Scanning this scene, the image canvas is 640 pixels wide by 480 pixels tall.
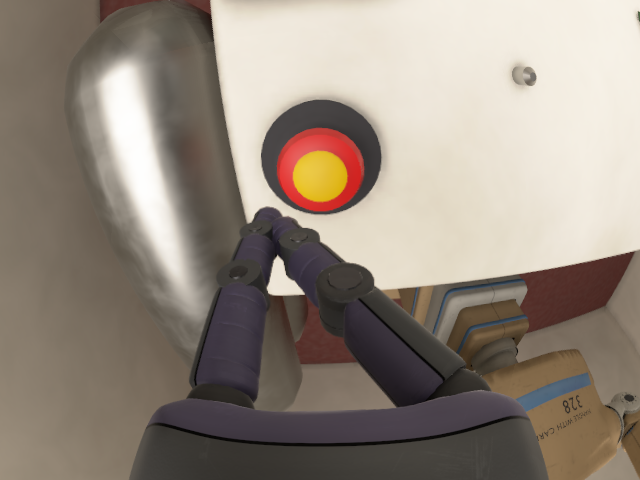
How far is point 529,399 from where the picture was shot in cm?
31.5

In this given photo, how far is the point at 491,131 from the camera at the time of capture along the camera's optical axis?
23.6 cm

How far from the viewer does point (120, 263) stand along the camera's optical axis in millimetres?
304

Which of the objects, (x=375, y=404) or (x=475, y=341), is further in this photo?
(x=375, y=404)

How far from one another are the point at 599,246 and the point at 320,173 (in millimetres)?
564

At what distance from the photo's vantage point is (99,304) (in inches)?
30.71

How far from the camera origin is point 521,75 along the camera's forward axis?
0.183 metres

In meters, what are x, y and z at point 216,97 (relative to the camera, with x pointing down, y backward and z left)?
(-0.159, -0.252, 0.116)

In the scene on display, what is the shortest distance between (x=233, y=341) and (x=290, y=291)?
30.1 cm

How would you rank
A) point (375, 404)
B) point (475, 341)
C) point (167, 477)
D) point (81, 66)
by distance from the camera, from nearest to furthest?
point (167, 477), point (81, 66), point (475, 341), point (375, 404)

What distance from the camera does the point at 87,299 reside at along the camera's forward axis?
719 millimetres

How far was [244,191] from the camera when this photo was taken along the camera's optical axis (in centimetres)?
28.7

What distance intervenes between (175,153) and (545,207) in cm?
47.6

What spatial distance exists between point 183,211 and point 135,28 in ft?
0.700

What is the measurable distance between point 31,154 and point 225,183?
86.3cm

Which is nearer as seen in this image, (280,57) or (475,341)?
(280,57)

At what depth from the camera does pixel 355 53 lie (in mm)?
206

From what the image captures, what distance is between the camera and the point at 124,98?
18.5cm

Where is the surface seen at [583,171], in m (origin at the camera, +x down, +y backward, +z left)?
(-0.101, -0.245, -0.390)

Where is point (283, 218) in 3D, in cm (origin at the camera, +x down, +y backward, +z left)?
(-1.0, -12.8, 1.8)

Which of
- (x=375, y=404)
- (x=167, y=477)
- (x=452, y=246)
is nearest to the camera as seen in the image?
(x=167, y=477)

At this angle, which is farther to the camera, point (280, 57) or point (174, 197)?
point (174, 197)

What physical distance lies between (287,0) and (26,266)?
0.972 m
